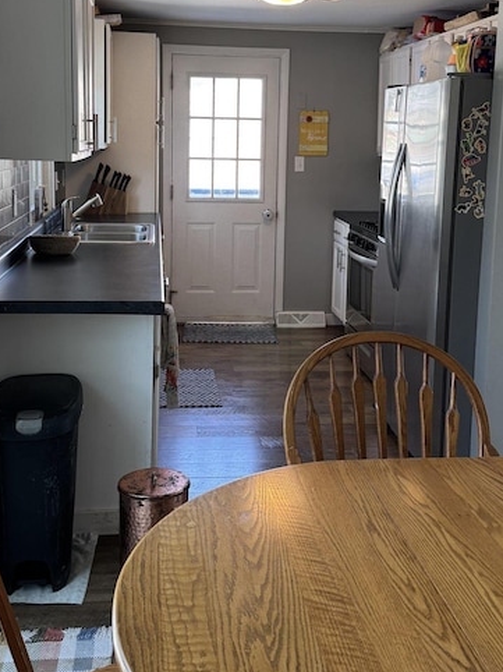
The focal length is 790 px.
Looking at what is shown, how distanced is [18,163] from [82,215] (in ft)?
4.71

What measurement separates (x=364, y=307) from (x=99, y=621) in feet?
9.90

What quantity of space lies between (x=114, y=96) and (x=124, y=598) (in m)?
4.51

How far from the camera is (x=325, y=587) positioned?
1187 millimetres

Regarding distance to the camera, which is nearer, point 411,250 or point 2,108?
point 2,108

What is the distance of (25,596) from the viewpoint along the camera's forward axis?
2584 millimetres

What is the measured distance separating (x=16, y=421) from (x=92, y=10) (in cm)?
216

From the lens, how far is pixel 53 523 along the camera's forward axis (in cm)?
255

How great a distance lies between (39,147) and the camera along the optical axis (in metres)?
2.97

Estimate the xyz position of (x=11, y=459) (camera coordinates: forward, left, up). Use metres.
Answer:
(2.46, 0.73, -0.37)

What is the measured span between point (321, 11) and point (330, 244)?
178 cm

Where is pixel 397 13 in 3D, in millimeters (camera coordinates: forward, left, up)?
(4841, -931, 2046)

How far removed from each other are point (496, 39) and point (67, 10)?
1704 mm

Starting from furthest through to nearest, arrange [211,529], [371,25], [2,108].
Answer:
1. [371,25]
2. [2,108]
3. [211,529]

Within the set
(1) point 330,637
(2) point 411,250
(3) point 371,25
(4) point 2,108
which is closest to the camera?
(1) point 330,637

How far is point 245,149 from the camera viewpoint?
579 cm

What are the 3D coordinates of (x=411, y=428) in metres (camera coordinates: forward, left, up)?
(3.71, -0.73, -0.42)

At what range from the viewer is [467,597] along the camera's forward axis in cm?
117

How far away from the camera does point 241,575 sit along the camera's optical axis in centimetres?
122

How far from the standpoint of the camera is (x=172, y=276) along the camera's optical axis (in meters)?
5.93

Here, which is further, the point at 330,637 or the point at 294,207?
the point at 294,207

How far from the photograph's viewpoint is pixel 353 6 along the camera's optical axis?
458 centimetres
